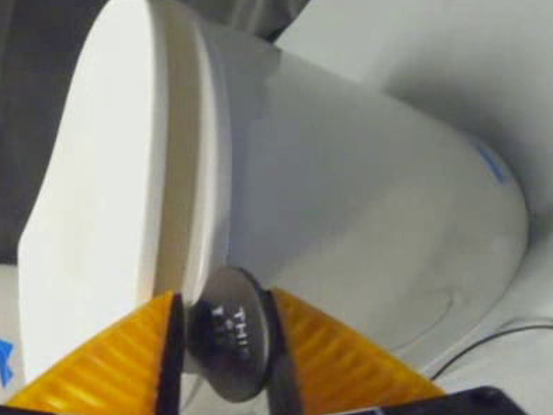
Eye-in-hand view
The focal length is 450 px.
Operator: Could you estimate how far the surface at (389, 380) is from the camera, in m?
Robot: 0.101
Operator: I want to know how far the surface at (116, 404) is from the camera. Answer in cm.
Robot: 8.9
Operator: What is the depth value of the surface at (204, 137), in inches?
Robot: 6.9
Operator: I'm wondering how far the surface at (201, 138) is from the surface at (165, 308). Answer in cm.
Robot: 7.8
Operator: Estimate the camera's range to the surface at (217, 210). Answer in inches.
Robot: 6.7
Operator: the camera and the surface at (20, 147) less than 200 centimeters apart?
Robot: yes
